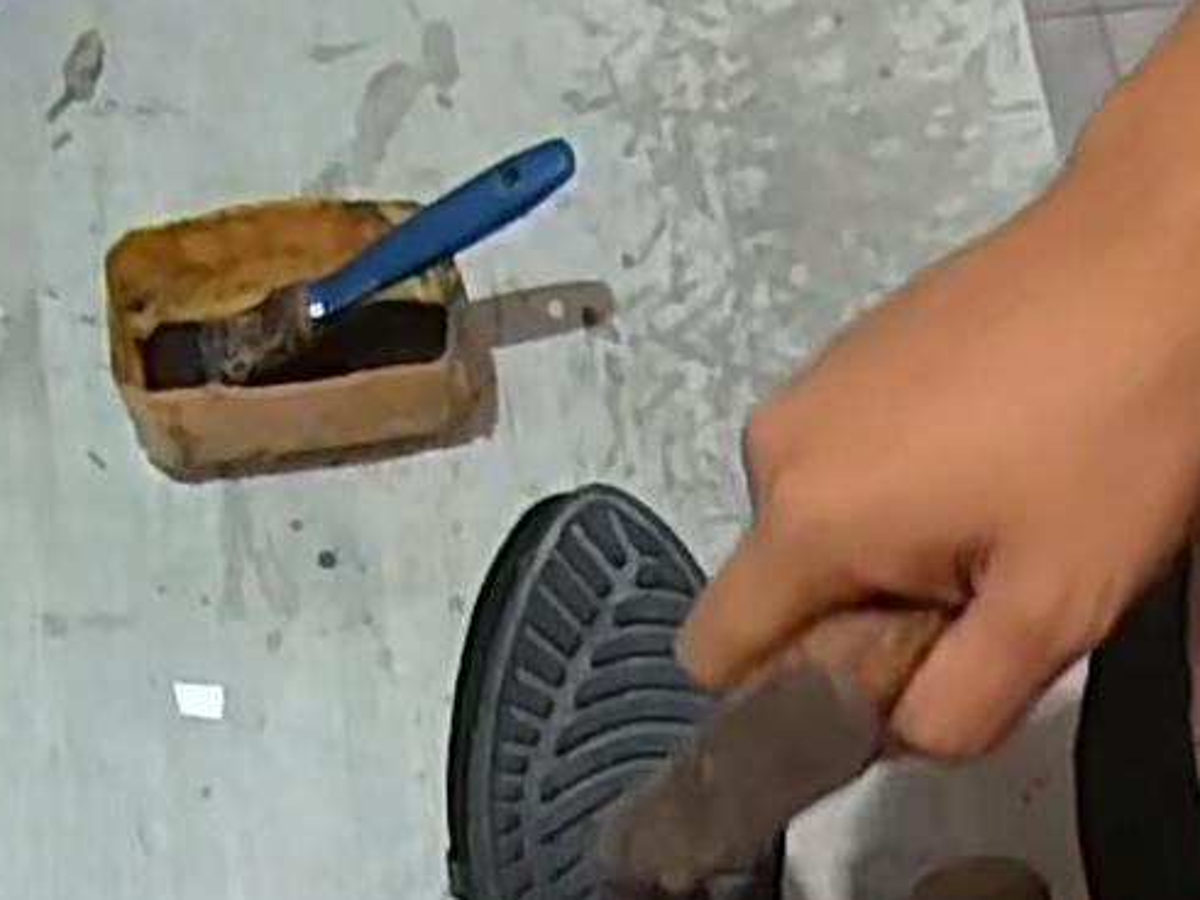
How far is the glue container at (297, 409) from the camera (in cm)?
66.3
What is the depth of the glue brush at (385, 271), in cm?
64.5
